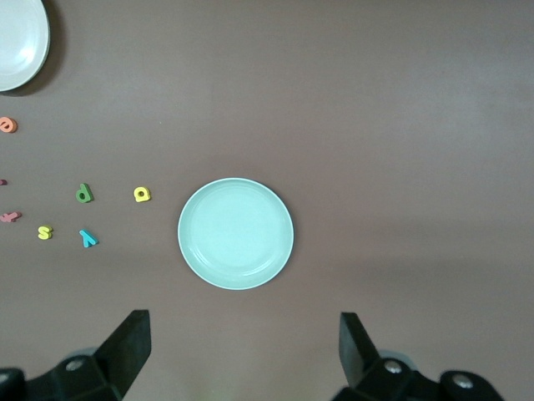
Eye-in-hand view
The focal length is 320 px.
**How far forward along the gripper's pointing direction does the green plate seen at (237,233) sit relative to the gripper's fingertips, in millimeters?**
407 millimeters or so.

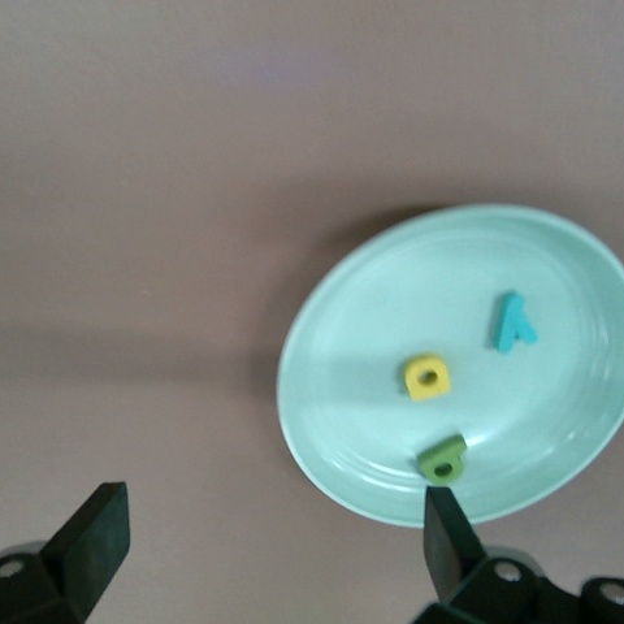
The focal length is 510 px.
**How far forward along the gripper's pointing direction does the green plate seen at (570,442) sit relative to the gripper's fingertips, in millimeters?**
132 millimeters or so.

